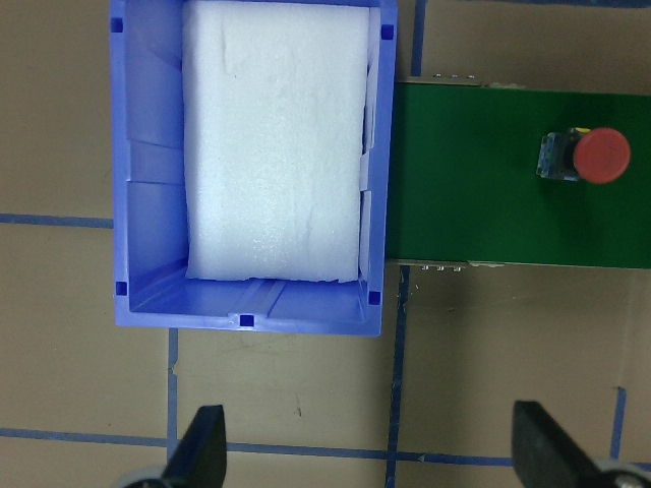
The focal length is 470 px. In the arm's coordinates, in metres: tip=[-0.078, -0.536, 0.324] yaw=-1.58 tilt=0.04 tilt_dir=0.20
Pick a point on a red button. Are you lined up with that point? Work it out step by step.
Red button: pixel (600, 154)
Where the gripper would land: (346, 282)
Offset right in the image ≈ 0.171 m
Offset up in the image ≈ 0.104 m
Image right, in the arm's axes = (cos(yaw), sin(yaw)) = (cos(-1.58), sin(-1.58)) = (-0.009, -1.000)
Image up, in the arm's axes = (-sin(yaw), cos(yaw)) = (1.000, -0.009)
Move = offset right · image right + offset up · image up = 0.171 · (-0.009, -1.000) + 0.104 · (1.000, -0.009) = (0.102, -0.172) m
New position = tip + move = (-0.078, -0.536) + (0.102, -0.172) = (0.024, -0.708) m
Length of the move = √(0.102² + (-0.172)²) = 0.200 m
Lined up (within 0.02 m)? 0.200 ≥ 0.02, so no
